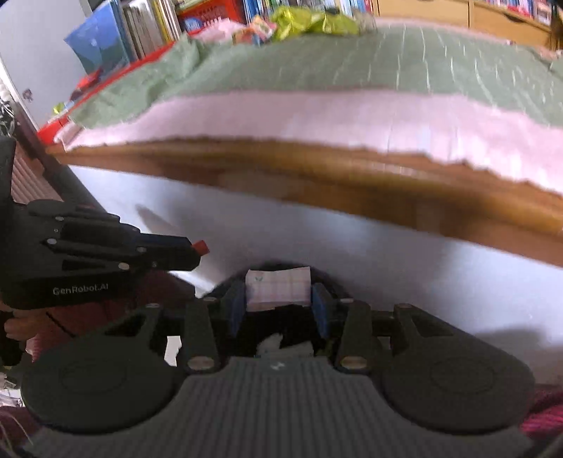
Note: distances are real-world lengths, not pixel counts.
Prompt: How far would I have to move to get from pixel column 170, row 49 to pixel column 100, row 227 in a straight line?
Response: 21.9 inches

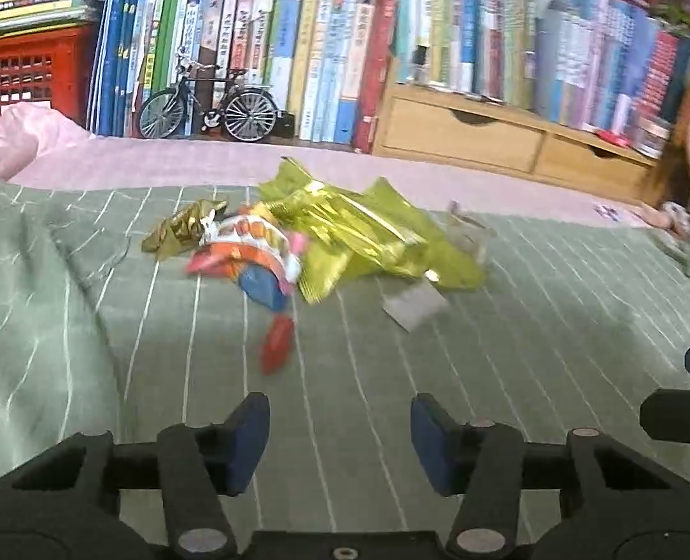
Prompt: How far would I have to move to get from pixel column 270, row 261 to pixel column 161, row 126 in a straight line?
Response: 13.7 inches

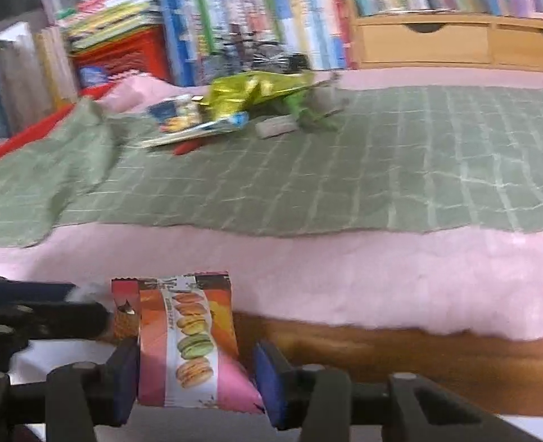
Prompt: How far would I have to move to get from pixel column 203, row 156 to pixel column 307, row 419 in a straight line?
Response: 14.7 inches

